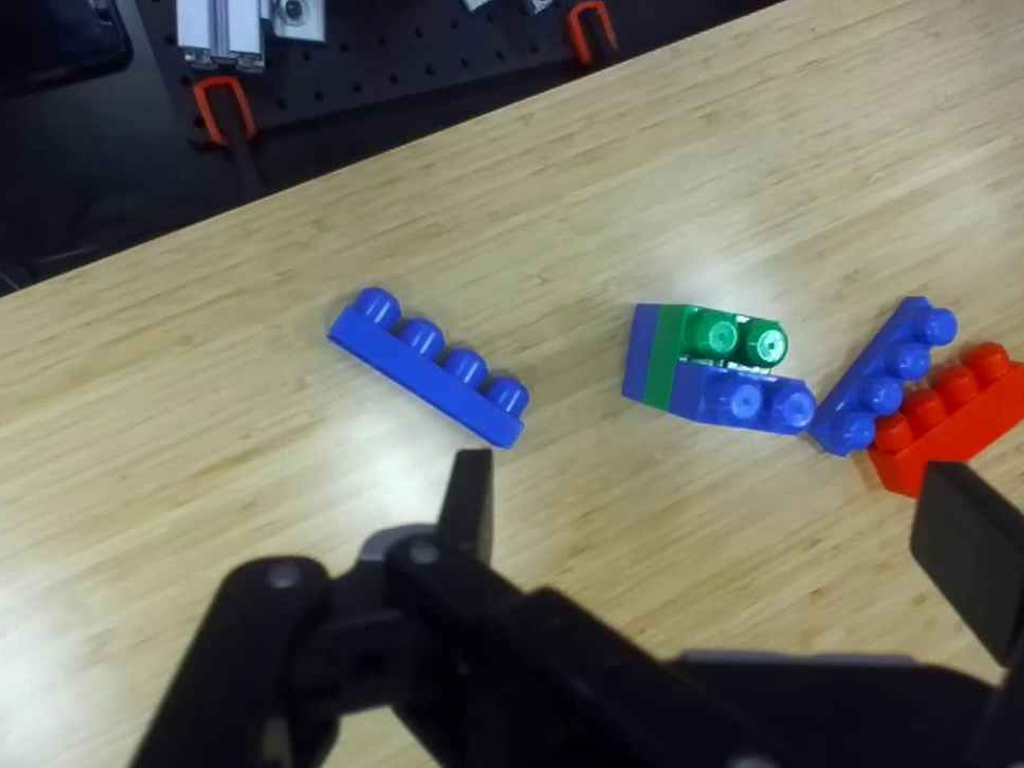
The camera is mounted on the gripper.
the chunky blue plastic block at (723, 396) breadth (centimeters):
3.1
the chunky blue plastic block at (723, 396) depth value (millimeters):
416
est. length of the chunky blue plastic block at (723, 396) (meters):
0.079
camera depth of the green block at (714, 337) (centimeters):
44.0
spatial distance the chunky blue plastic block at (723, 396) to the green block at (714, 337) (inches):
1.6
